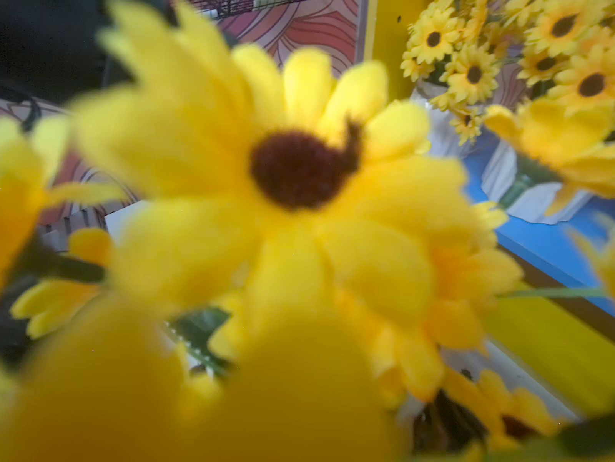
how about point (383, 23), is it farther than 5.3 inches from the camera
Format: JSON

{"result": true}

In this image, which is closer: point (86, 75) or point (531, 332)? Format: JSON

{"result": "point (86, 75)"}

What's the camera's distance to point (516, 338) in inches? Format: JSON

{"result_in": 12.4}

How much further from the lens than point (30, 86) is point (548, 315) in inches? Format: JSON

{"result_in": 8.3}

